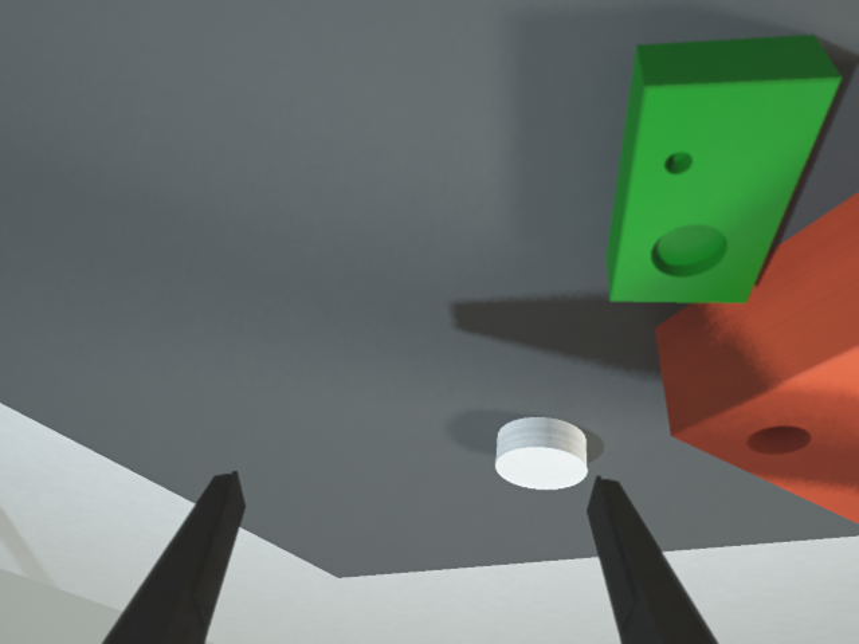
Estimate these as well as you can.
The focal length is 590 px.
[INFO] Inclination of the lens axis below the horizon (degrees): 40
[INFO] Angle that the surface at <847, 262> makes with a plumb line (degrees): 0
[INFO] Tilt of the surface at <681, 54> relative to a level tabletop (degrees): 90
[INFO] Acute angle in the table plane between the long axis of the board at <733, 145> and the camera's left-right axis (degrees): 83
